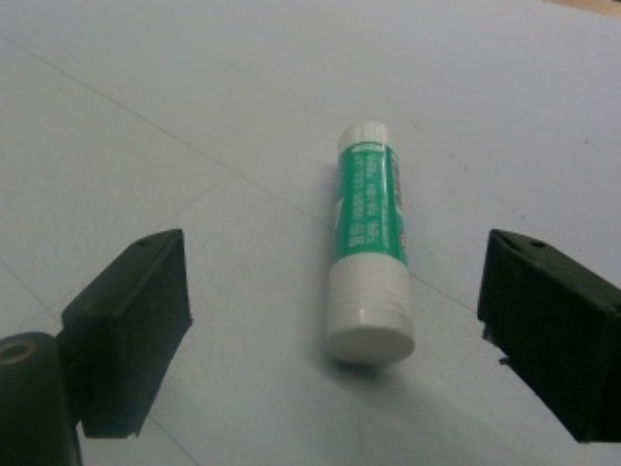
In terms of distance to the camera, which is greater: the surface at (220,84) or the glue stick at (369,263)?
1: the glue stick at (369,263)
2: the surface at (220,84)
2
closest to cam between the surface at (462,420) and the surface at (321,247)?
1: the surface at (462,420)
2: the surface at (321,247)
1
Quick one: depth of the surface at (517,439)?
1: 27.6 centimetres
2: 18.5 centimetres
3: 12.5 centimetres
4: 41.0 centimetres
3
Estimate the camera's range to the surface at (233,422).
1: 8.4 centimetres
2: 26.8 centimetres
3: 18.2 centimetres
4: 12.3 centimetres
4
